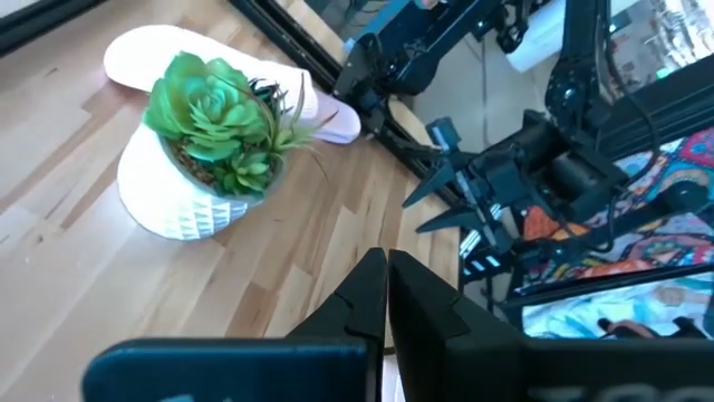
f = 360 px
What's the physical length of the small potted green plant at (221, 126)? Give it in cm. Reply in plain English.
That's around 17.7 cm.
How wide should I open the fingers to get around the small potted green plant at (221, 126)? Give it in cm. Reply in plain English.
Somewhere near 12.3 cm.
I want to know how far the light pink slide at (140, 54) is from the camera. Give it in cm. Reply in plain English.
42.2 cm, roughly.
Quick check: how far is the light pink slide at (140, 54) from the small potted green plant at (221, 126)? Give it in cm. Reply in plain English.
It comes to 22.2 cm.
